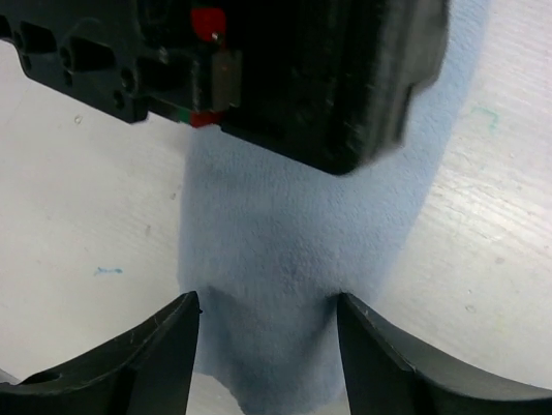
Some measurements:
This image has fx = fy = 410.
In camera coordinates, the blue towel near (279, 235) has a depth of 150mm.
Relative to the jaws, the side-to-side position of the blue towel is 5mm to the right.
